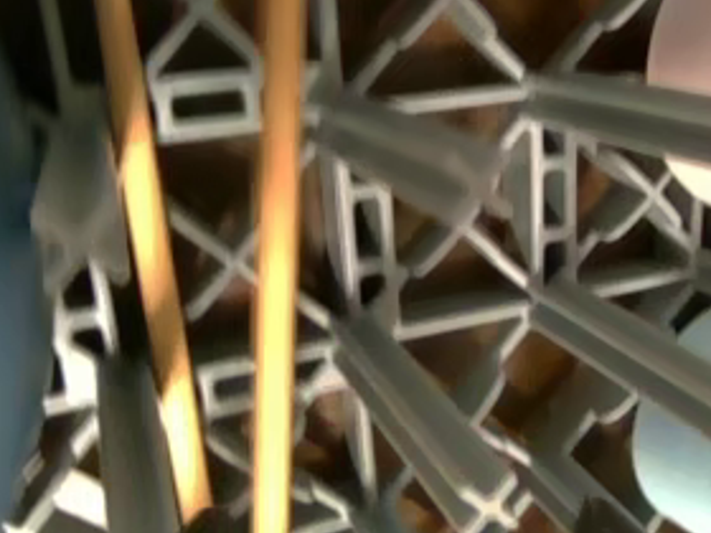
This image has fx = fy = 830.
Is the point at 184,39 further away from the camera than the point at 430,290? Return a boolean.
false

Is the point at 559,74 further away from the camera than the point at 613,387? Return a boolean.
false

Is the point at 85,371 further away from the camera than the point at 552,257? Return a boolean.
false

